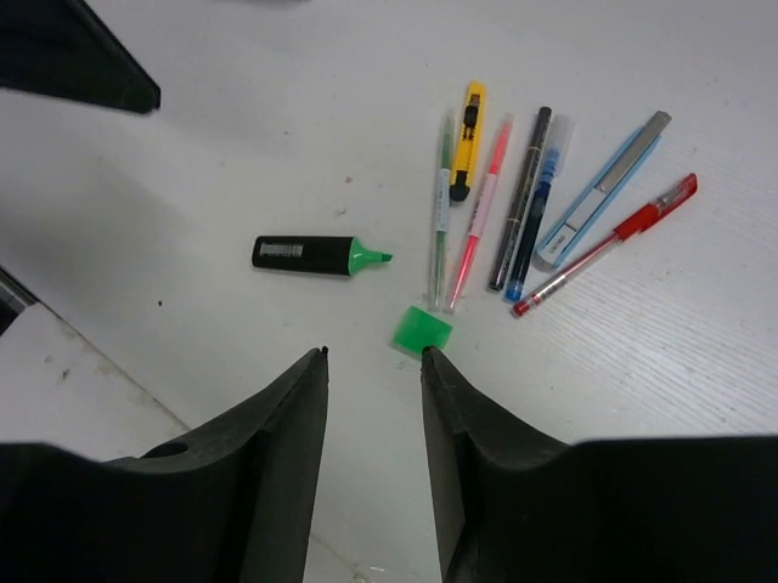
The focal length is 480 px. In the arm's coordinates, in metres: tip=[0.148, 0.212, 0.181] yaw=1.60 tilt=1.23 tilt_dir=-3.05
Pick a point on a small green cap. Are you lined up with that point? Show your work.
Small green cap: pixel (419, 330)
Where the gripper would land if lowered straight down: (425, 414)
Offset right in the image ~ -0.001 m
Offset up in the image ~ 0.050 m
Image right, in the arm's axes = (cos(yaw), sin(yaw)) = (cos(1.60), sin(1.60)) = (-0.029, 1.000)
Image up, in the arm's axes = (-sin(yaw), cos(yaw)) = (-1.000, -0.029)
Move = offset right * image right + offset up * image up = -0.001 * (-0.029, 1.000) + 0.050 * (-1.000, -0.029) = (-0.050, -0.002) m
New position = tip + move = (0.148, 0.212) + (-0.050, -0.002) = (0.098, 0.210) m
Length of the move = sqrt((-0.050)**2 + (-0.002)**2) = 0.050 m
Lined up (within 0.02 m)? 0.050 >= 0.02, so no
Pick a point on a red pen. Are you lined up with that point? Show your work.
Red pen: pixel (660, 207)
Where the gripper would land if lowered straight down: (425, 414)
Offset right in the image ~ 0.158 m
Offset up in the image ~ 0.125 m
Image right, in the arm's axes = (cos(yaw), sin(yaw)) = (cos(1.60), sin(1.60)) = (-0.029, 1.000)
Image up, in the arm's axes = (-sin(yaw), cos(yaw)) = (-1.000, -0.029)
Move = offset right * image right + offset up * image up = 0.158 * (-0.029, 1.000) + 0.125 * (-1.000, -0.029) = (-0.130, 0.154) m
New position = tip + move = (0.148, 0.212) + (-0.130, 0.154) = (0.018, 0.366) m
Length of the move = sqrt((-0.130)**2 + 0.154**2) = 0.202 m
Lined up (within 0.02 m)? 0.202 >= 0.02, so no
